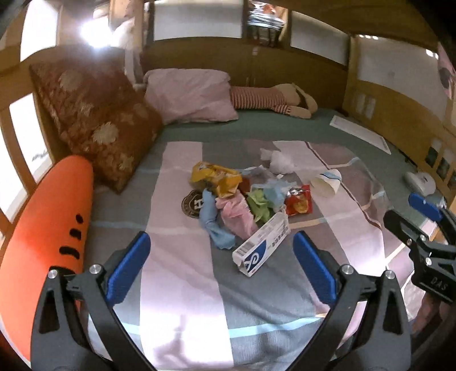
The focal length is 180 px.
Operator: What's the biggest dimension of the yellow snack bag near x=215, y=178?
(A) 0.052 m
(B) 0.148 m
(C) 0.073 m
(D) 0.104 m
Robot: D
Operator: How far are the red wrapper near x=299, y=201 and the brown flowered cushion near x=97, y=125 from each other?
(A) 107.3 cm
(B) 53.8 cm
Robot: B
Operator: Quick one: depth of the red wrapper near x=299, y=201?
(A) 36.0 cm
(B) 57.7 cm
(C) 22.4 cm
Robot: A
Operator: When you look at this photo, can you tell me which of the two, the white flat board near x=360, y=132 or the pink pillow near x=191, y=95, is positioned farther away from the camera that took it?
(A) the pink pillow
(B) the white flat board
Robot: B
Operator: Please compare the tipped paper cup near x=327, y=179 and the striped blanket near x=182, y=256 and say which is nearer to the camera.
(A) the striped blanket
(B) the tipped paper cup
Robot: A
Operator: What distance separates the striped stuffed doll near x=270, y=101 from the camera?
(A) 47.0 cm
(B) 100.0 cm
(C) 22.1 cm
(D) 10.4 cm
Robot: B
